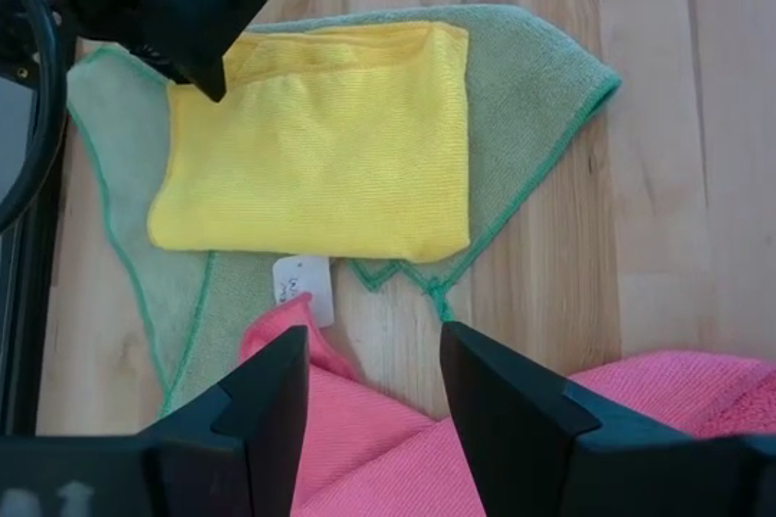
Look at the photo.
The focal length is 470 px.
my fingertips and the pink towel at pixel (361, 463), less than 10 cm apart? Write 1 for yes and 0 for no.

0

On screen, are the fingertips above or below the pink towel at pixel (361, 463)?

above

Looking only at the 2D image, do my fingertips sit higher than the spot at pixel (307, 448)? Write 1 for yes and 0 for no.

1

